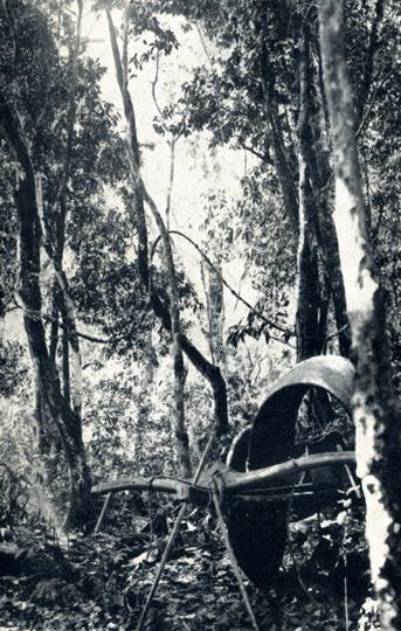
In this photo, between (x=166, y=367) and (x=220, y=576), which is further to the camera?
(x=166, y=367)

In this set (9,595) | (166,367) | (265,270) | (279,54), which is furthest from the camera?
(166,367)

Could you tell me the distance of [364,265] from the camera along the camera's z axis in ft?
15.1

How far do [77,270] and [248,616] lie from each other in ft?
37.6

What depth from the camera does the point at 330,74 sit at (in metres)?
4.78

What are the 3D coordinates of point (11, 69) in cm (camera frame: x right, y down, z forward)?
(-384, -499, 1291)

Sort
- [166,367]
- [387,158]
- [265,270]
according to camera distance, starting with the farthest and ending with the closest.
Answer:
1. [166,367]
2. [265,270]
3. [387,158]

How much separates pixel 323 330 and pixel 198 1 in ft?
19.9

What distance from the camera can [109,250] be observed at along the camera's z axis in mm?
16751

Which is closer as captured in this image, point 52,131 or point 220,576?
point 220,576

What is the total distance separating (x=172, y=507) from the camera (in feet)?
33.5

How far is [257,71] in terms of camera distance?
11.2 metres

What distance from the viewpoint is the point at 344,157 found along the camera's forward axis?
472 centimetres

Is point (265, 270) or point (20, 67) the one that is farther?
point (265, 270)

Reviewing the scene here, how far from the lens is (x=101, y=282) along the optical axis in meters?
15.9

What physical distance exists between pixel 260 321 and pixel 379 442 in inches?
342

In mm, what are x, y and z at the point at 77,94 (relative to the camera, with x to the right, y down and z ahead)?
(-2819, -5089, 14627)

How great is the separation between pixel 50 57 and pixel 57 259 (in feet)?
14.2

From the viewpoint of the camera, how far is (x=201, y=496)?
687cm

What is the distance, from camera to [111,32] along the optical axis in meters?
13.1

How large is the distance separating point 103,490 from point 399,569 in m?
4.06

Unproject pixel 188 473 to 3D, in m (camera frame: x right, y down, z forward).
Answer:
(-0.22, 2.92, 11.79)

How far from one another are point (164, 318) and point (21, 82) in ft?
18.9
